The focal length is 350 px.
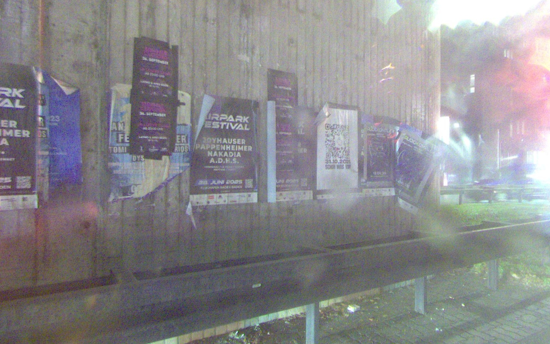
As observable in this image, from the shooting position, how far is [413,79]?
13.7 feet

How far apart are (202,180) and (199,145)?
26 cm

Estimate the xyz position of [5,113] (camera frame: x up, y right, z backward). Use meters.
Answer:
(0.33, -1.59, -2.04)

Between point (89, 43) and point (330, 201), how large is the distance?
7.90ft

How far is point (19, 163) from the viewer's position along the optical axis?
6.80 feet

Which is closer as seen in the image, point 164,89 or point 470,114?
point 164,89

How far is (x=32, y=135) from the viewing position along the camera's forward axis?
7.06 ft

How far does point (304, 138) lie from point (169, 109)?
4.27 ft

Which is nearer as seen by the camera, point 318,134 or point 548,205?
point 318,134

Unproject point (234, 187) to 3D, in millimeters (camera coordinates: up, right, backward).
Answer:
(-121, -333, -2886)

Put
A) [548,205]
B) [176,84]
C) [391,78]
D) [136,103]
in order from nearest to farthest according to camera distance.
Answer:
[136,103]
[176,84]
[391,78]
[548,205]

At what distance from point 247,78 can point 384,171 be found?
74.7 inches

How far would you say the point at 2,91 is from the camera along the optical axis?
2.04 metres

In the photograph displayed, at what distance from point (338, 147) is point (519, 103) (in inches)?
2204

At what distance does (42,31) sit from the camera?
2.15 meters

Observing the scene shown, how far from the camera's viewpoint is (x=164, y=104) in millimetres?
2556

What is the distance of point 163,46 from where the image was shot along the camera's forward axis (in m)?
2.48

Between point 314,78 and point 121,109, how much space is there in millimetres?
1787

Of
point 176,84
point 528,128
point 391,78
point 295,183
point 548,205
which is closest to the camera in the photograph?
point 176,84

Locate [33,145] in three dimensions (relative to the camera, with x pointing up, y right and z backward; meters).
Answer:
(0.16, -1.49, -2.13)

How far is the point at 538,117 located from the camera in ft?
168

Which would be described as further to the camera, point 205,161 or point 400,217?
point 400,217

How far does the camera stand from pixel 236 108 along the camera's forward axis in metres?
2.90
